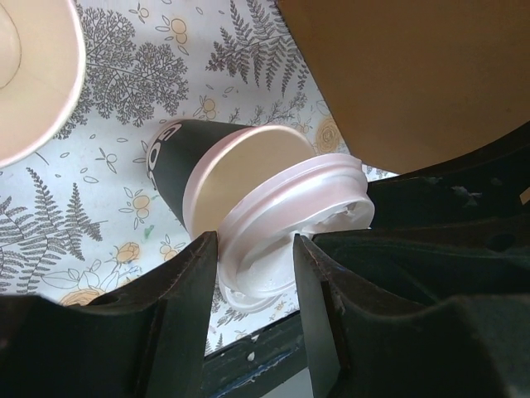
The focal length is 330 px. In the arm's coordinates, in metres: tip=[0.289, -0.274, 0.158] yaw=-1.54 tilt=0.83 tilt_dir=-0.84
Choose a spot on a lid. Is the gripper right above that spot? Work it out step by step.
Lid: at (317, 196)
Spot straight below the gripper: (255, 241)
Gap right in the image ≈ 0.017 m
Gap up in the image ≈ 0.023 m
Image right, in the arm's axes = (cos(yaw), sin(yaw)) = (cos(-1.54), sin(-1.54)) = (0.031, -1.000)
Image up, in the arm's axes = (-sin(yaw), cos(yaw)) = (1.000, 0.031)
Move = gap right × image right + gap up × image up = 0.017 × (0.031, -1.000) + 0.023 × (1.000, 0.031) = (0.024, -0.016) m
Target = tip + move = (0.289, -0.274) + (0.024, -0.016) = (0.313, -0.290) m
Distance to move = √(0.024² + (-0.016)²) = 0.029 m
Lined up (within 0.02 m)? 0.029 ≥ 0.02, so no
